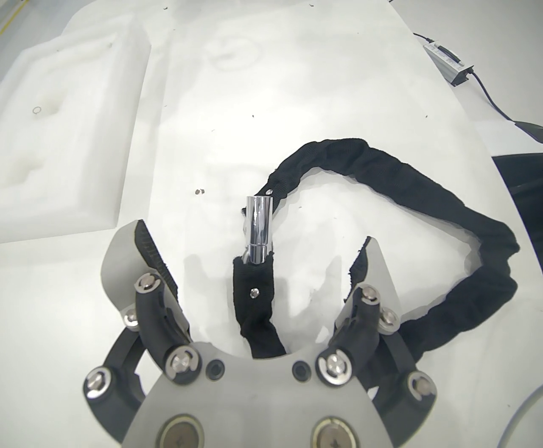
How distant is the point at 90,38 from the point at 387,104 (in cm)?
40.5

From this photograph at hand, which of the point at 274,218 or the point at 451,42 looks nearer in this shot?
the point at 274,218

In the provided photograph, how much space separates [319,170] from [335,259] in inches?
3.38

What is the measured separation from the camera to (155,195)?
0.202m

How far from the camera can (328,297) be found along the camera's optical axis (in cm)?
15.5

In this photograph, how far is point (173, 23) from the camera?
306mm

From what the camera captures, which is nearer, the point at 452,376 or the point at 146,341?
the point at 146,341

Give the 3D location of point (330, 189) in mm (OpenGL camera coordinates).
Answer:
(65, 35, -185)

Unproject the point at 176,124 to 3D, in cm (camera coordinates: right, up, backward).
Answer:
(-9.6, 11.9, -23.0)

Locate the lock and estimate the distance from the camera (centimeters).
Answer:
(382, 165), 16.8 centimeters

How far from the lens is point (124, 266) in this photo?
0.085 m

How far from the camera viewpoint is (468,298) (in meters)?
0.130

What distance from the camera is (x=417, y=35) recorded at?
110.4 centimetres

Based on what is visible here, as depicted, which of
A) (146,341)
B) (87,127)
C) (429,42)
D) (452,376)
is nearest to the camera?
(146,341)

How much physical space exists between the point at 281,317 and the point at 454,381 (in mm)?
128

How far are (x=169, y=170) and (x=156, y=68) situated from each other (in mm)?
181

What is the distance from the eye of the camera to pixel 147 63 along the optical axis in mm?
277

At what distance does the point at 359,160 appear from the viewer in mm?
171
